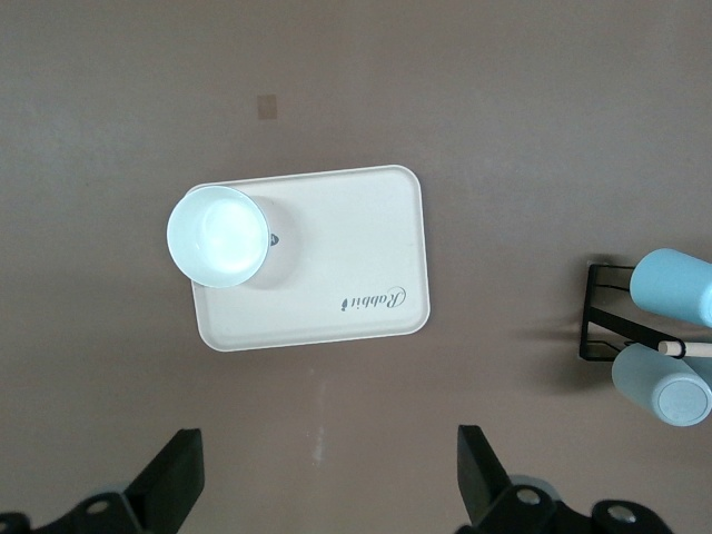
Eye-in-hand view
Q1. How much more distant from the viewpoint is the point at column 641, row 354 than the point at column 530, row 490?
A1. 361 mm.

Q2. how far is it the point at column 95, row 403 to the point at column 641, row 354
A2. 687 mm.

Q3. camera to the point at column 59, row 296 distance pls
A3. 567 mm.

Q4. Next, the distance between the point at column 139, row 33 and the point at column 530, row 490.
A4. 628 mm.

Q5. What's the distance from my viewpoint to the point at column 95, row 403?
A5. 586 mm.

